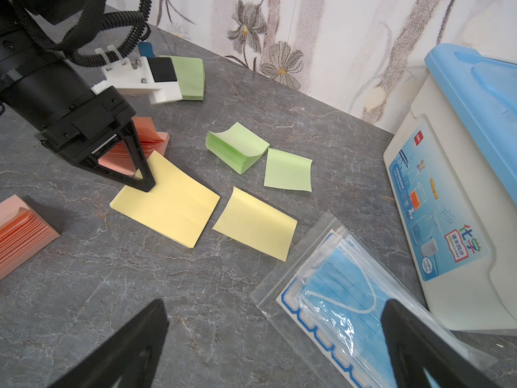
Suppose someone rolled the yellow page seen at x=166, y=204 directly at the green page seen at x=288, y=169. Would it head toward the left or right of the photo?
right
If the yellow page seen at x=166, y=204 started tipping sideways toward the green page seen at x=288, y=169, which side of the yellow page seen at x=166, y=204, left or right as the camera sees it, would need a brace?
right
